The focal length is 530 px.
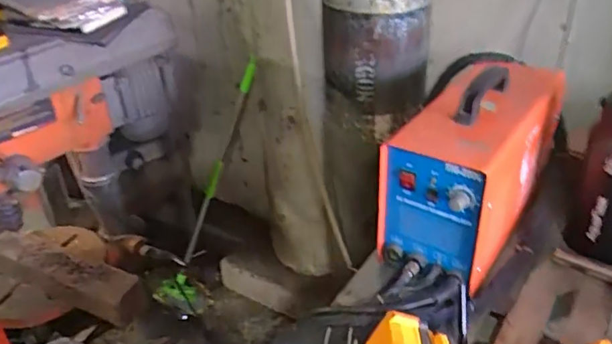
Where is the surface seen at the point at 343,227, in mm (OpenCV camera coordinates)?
(90, 134, 1284)

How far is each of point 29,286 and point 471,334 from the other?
1.012m

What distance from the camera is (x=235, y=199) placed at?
6.743ft

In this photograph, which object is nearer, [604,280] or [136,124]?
[604,280]

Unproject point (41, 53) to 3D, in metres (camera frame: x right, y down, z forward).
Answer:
(-0.517, -0.233, 1.037)

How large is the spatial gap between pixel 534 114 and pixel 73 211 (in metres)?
1.570

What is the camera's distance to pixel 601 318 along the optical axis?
72.8 centimetres

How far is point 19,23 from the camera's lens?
1086 mm

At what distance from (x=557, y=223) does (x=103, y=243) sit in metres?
1.098

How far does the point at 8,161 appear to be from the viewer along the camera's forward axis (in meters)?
1.056

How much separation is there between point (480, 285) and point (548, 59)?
1.903ft

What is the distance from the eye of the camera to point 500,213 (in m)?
0.735

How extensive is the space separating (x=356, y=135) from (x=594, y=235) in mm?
461

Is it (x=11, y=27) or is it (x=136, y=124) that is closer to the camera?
(x=11, y=27)

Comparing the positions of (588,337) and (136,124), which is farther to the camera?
(136,124)

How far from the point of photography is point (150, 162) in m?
2.031

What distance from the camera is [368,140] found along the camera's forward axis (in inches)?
41.59

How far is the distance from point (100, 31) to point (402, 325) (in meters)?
0.820

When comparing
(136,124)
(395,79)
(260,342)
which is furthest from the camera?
(260,342)

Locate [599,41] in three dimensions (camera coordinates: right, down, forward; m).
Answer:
(0.605, -0.270, 1.093)

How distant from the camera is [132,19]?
3.494ft

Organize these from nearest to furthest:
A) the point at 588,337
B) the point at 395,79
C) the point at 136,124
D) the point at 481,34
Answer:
the point at 588,337
the point at 395,79
the point at 481,34
the point at 136,124

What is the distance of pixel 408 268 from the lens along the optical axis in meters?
0.784
